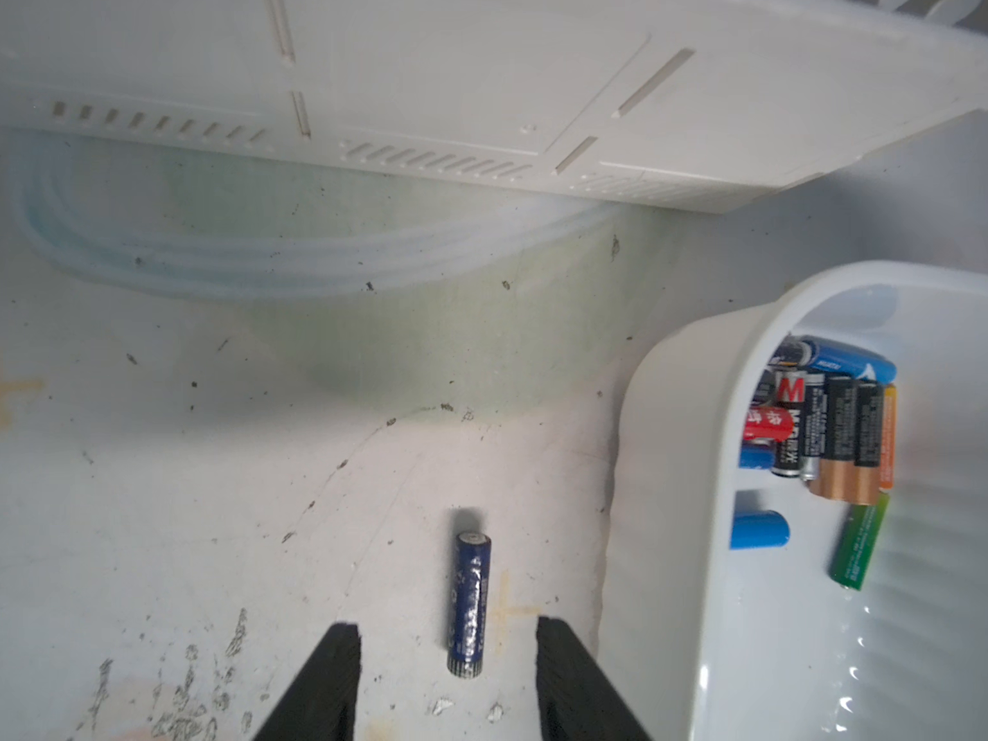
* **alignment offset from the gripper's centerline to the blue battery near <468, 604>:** Right by 0.7 cm / down by 5.0 cm.
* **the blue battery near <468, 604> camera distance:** 15.6 cm.
